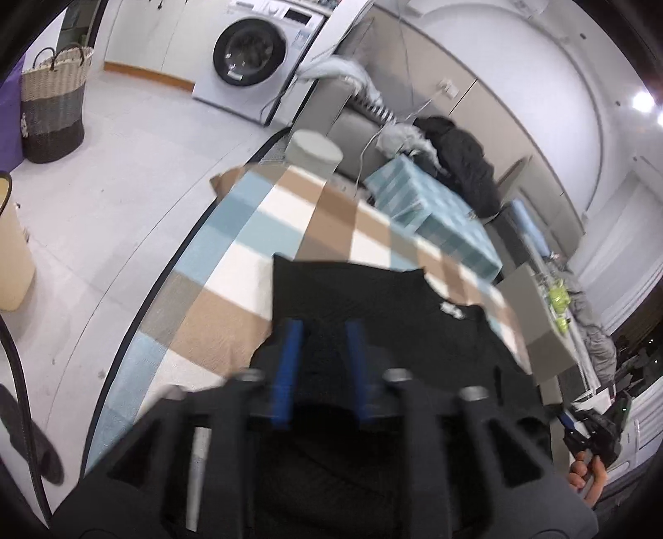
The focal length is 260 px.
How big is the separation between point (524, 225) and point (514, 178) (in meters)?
0.612

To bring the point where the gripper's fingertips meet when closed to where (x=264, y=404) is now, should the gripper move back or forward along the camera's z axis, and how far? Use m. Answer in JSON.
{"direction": "back", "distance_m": 0.062}

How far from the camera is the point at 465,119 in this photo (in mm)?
2092

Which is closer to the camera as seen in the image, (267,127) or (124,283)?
(124,283)

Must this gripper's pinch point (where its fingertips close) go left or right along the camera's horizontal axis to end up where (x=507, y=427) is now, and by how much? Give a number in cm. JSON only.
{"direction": "right", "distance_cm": 5.4}

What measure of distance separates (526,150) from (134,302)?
3633mm

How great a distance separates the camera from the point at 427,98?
2027 mm

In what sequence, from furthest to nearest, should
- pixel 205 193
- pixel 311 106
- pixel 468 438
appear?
pixel 311 106 → pixel 205 193 → pixel 468 438

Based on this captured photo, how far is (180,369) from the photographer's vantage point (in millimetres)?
170

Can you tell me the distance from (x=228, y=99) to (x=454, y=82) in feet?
7.059

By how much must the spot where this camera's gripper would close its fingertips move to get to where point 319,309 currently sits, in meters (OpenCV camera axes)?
(-0.006, 0.018, 0.140)

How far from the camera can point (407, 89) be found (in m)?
2.004

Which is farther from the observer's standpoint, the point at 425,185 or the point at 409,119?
the point at 409,119

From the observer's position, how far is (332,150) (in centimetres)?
146.8

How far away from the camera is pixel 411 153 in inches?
58.12

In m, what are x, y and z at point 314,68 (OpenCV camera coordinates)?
(-0.066, -1.196, 1.268)

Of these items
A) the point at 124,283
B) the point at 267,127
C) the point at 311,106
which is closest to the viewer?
the point at 124,283

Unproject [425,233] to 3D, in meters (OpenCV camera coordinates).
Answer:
(0.411, -0.112, 0.990)

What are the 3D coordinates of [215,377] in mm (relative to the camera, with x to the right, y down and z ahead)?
(-90, 96, 181)

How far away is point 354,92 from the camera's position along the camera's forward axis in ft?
4.582

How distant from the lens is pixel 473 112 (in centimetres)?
202.6

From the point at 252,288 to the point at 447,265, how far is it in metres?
0.440

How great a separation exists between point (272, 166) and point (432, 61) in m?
2.529

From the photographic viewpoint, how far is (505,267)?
209.5 centimetres

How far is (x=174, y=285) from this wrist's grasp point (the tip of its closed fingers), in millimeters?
165

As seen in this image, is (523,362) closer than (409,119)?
Yes

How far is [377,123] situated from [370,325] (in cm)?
172.7
